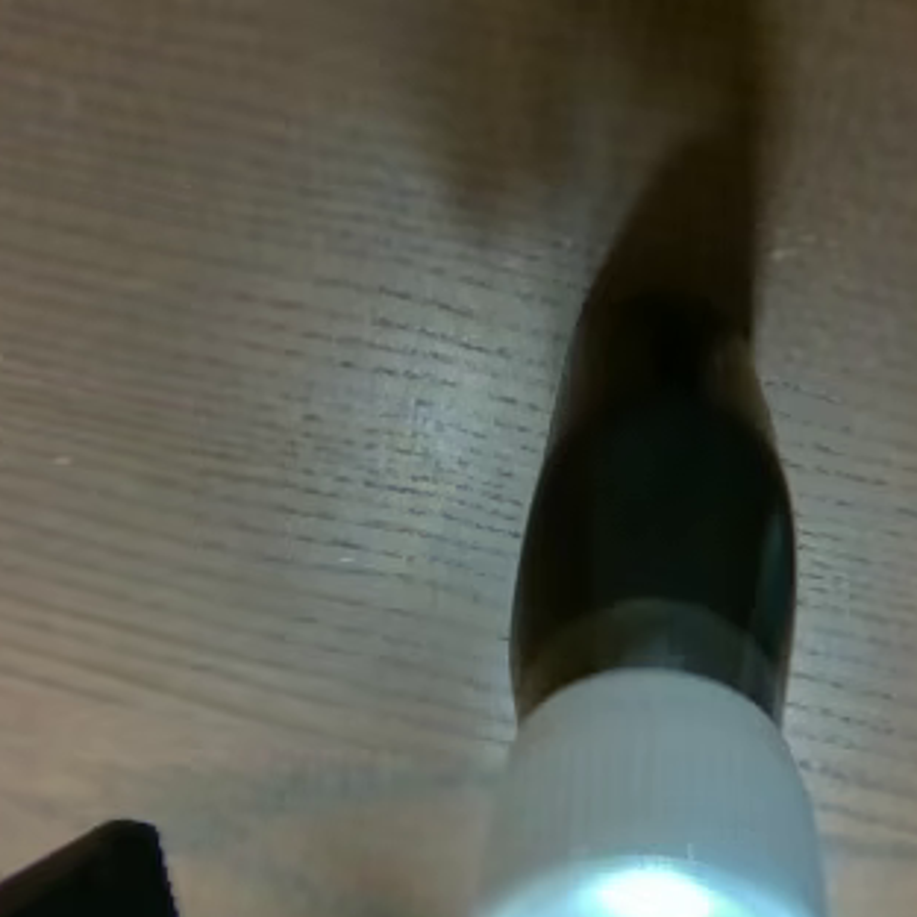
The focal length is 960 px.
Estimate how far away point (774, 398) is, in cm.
17.0
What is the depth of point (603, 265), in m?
0.16
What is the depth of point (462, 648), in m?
0.20
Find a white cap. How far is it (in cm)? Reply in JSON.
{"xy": [648, 903], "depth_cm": 7.2}
